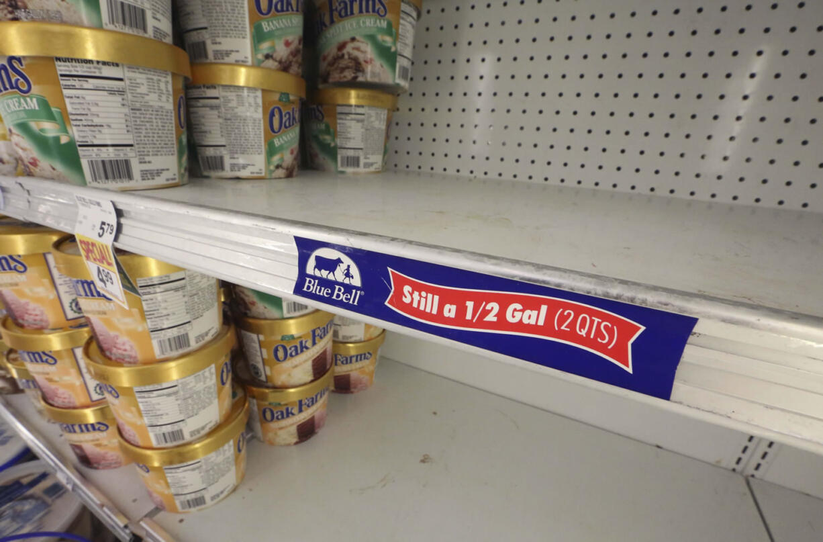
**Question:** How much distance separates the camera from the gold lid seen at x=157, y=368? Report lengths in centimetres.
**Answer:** Somewhere near 50.0 centimetres.

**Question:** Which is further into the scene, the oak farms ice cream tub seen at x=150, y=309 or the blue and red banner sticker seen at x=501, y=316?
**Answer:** The oak farms ice cream tub, it's more distant.

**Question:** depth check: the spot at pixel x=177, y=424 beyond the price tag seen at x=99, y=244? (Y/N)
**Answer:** Y.

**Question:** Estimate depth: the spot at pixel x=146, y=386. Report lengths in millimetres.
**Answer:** Somewhere near 513 millimetres.

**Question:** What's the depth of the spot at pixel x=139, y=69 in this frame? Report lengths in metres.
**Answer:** It's 0.418 metres away.

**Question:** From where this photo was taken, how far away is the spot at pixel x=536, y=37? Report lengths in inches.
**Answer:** Estimated at 24.7 inches.

